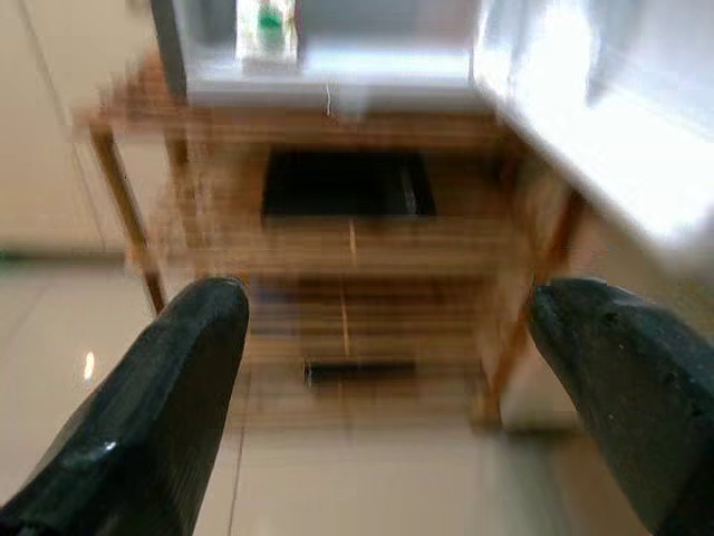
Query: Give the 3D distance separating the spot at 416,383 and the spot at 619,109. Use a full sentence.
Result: distance from the spot at 416,383 to the spot at 619,109 is roughly 78.5 centimetres
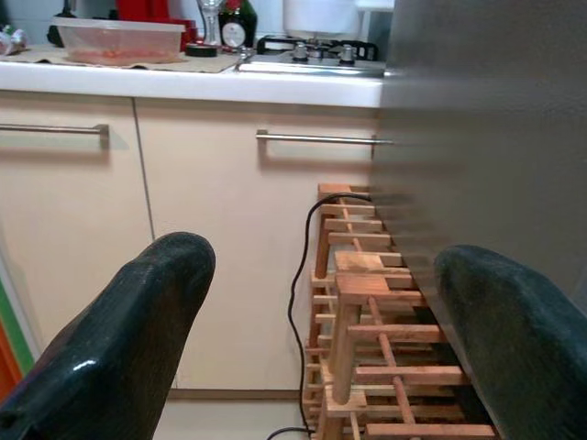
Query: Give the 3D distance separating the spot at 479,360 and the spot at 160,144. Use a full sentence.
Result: distance from the spot at 479,360 to the spot at 160,144 is roughly 59.2 centimetres
